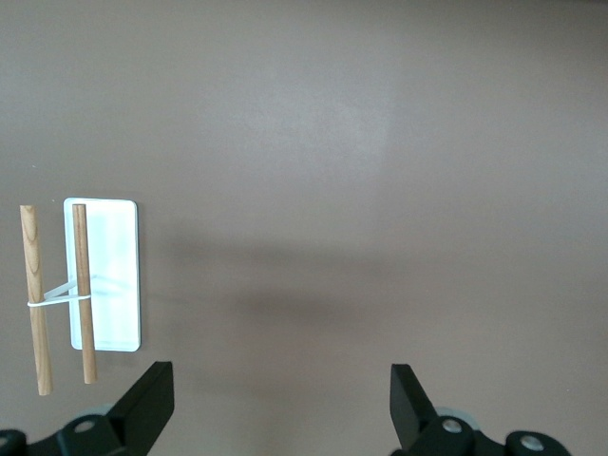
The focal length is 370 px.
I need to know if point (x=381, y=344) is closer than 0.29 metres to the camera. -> no
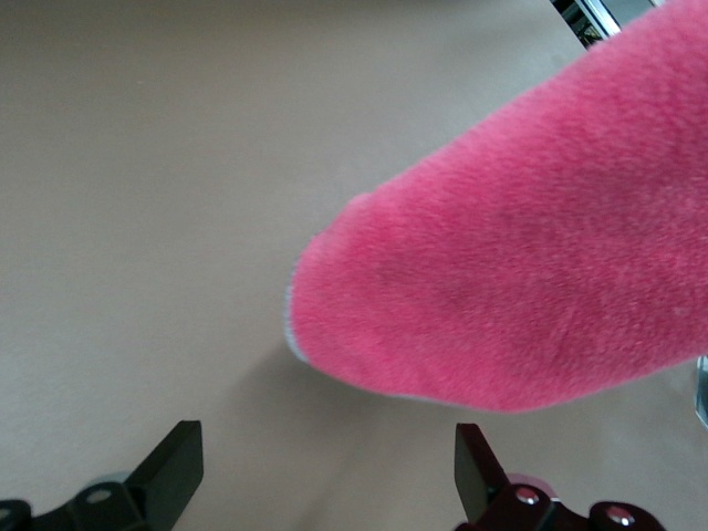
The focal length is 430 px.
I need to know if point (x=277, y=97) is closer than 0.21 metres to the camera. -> no
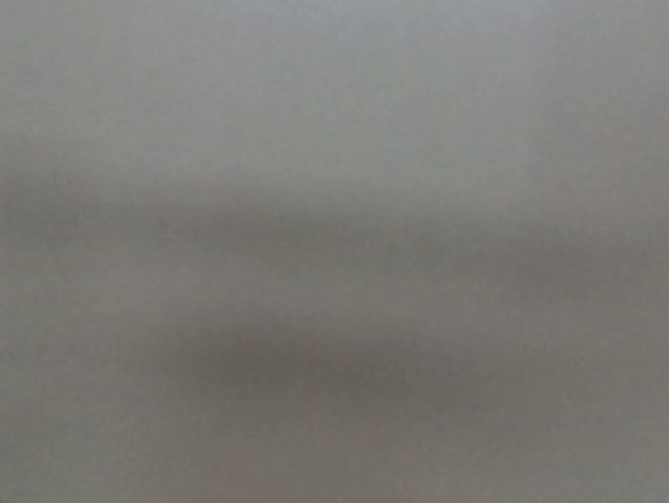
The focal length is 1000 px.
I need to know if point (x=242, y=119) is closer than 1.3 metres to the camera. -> yes
